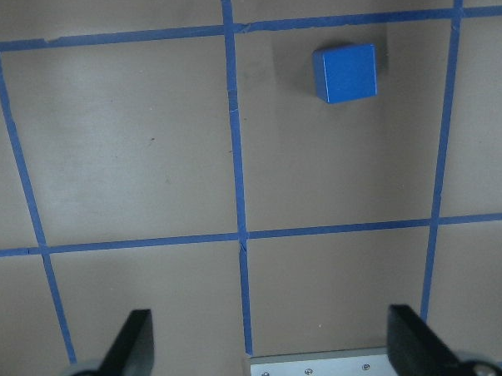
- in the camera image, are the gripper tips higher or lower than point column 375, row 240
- lower
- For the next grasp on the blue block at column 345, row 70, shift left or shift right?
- right
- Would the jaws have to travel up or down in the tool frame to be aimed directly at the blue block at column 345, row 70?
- up
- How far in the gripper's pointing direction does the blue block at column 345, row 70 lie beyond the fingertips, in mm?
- 220 millimeters
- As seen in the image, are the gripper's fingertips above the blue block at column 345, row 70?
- no
